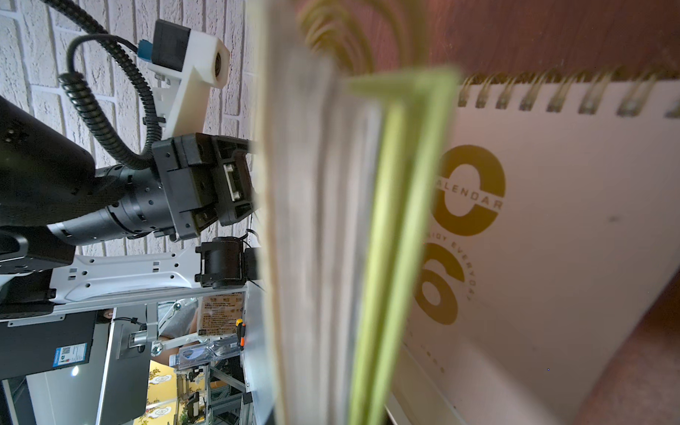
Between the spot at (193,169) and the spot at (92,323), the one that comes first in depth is the spot at (193,169).
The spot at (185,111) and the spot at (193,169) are 2 in apart.
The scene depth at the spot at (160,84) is 8 in.
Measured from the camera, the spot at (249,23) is 25 in away.
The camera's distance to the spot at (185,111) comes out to 8 in.
